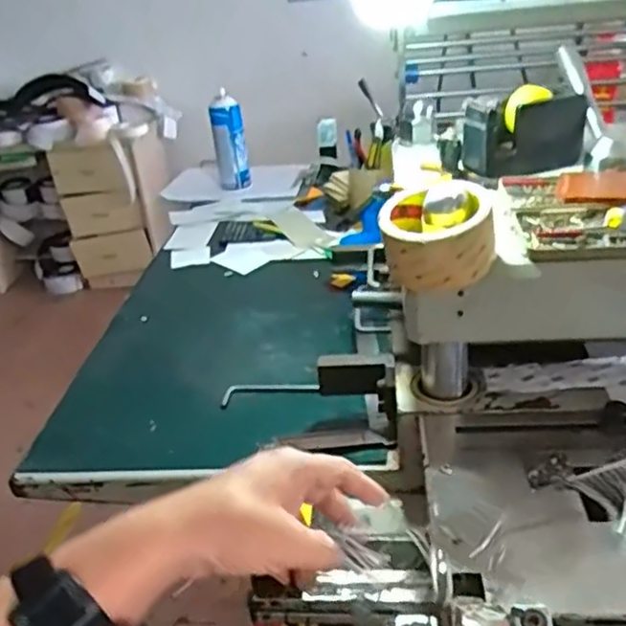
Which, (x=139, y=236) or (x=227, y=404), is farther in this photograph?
(x=139, y=236)

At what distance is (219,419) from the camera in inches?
29.54

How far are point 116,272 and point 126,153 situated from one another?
0.484m

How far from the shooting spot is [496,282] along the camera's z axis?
1.819 feet

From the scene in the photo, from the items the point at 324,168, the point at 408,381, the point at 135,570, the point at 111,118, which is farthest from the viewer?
the point at 111,118

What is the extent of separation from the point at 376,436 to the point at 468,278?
0.217m

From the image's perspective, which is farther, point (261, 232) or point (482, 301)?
point (261, 232)

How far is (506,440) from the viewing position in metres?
0.585

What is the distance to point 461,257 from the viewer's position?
1.718 ft

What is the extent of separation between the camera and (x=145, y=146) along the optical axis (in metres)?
2.602

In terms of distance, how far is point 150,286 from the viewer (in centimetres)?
104.5

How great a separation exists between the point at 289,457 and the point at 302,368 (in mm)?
405

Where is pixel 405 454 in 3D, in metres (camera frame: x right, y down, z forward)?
(0.091, 0.139, 0.654)

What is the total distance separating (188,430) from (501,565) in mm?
396

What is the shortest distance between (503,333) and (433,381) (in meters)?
0.089

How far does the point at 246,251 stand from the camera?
1136 millimetres

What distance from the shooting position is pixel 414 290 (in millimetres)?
558

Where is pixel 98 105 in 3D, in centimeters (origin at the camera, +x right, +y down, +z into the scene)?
(-80.1, -77.3, 247.9)

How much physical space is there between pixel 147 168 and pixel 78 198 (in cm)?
29.1

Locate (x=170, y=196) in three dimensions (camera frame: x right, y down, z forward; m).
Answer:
(-0.281, -0.230, 1.314)

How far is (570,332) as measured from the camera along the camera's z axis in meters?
0.575

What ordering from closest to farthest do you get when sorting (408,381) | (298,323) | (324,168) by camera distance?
(408,381)
(298,323)
(324,168)

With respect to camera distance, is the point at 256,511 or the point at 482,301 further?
the point at 482,301
